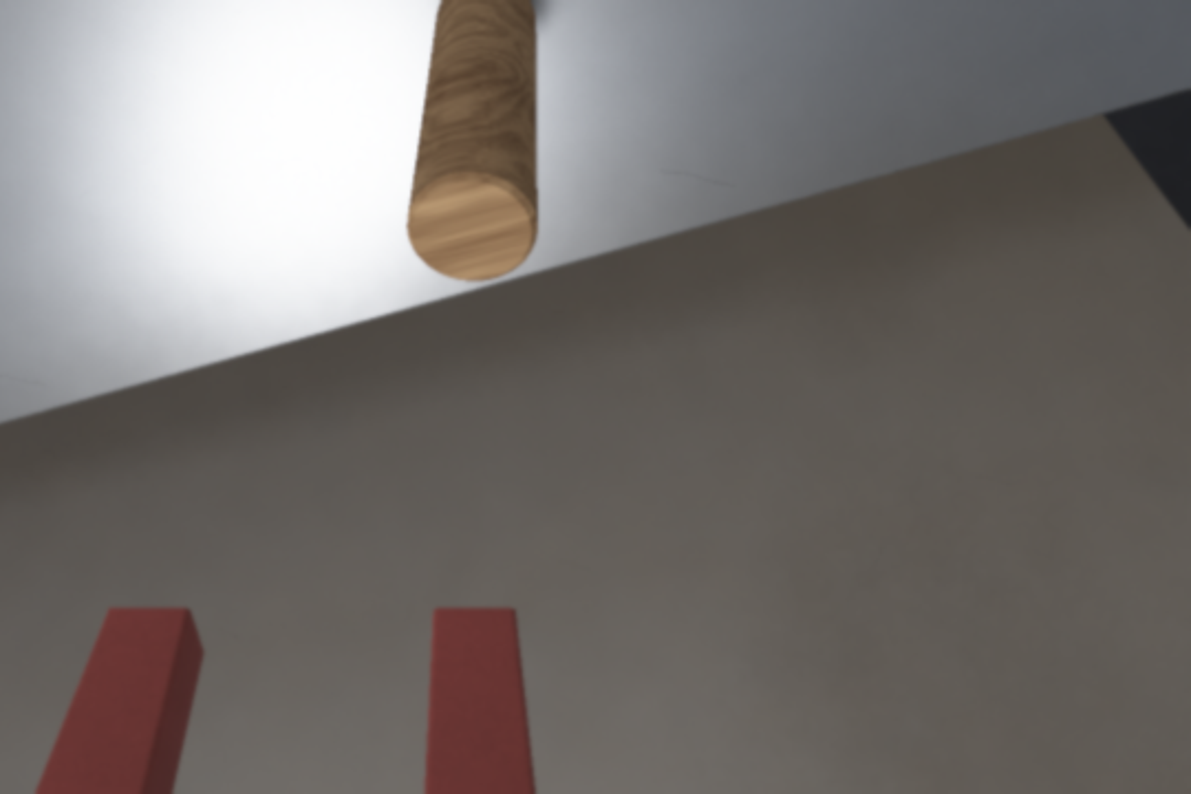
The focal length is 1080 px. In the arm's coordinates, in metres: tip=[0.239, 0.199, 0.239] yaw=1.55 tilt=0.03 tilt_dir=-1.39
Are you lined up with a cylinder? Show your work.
Cylinder: at (477, 142)
Going straight down, the gripper lands at: (421, 10)
Gap right in the picture: about 0.016 m
Gap up in the picture: about 0.009 m (measured in the arm's xy plane; from this camera angle, the point appears below the landing spot)
Picture right, in the arm's axes = (cos(yaw), sin(yaw)) = (cos(1.55), sin(1.55)) = (0.021, 1.000)
Picture up, in the arm's axes = (-sin(yaw), cos(yaw)) = (-1.000, 0.021)
Move = gap right * picture right + gap up * picture up = 0.016 * (0.021, 1.000) + 0.009 * (-1.000, 0.021) = (-0.009, 0.016) m
Goal = tip + move = (0.239, 0.199) + (-0.009, 0.016) = (0.230, 0.215) m
Distance to move = sqrt((-0.009)^2 + 0.016^2) = 0.018 m
Lined up (within 0.02 m)? 0.018 < 0.02, so yes
